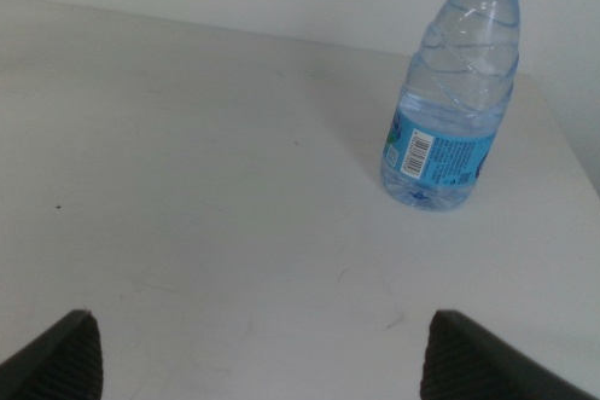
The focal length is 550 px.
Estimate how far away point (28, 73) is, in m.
0.483
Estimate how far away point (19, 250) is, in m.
0.315
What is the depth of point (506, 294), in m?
0.321
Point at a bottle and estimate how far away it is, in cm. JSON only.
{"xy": [456, 90], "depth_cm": 32.4}
